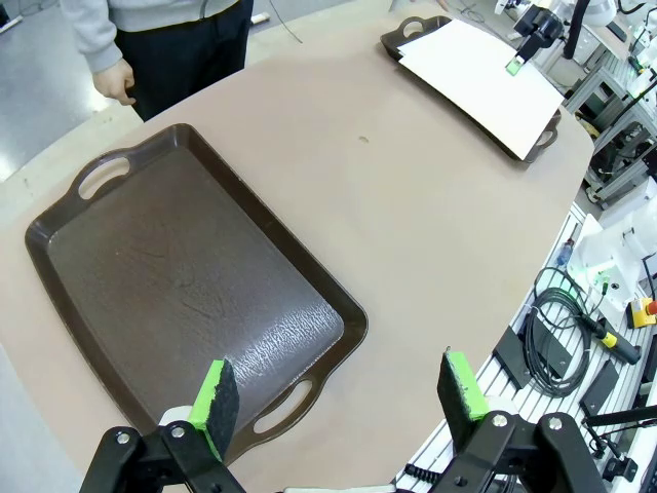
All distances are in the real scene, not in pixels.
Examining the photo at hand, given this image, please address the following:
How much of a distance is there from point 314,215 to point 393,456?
0.330m

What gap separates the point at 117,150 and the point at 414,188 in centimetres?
43.7

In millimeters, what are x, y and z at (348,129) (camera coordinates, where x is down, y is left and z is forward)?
(-196, -32, 574)

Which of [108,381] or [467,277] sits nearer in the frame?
[108,381]

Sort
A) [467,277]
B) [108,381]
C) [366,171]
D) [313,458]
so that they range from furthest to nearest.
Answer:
[366,171]
[467,277]
[313,458]
[108,381]

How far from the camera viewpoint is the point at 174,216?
0.452 meters

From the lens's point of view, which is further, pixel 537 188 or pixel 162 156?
pixel 537 188

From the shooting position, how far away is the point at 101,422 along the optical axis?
343mm

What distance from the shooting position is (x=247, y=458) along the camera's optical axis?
0.369 metres

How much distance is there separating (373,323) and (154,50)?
0.637 metres

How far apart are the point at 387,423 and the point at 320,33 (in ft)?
7.384

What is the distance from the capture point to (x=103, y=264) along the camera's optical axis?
40.8 cm

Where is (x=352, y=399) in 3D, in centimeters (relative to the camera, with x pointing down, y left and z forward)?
(17.5, -2.9, 42.0)

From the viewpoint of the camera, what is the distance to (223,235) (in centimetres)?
45.6

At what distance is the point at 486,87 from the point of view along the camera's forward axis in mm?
647

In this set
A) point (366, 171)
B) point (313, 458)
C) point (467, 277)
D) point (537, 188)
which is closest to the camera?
point (313, 458)

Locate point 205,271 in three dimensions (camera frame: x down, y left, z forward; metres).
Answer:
(0.024, 0.149, 0.435)

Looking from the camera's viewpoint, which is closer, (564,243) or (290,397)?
(290,397)

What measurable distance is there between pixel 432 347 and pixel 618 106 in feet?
8.735

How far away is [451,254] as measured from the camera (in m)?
0.525

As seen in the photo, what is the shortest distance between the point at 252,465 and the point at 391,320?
24.8cm

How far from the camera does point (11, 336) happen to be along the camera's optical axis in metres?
0.346

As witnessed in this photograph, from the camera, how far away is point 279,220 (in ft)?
1.501
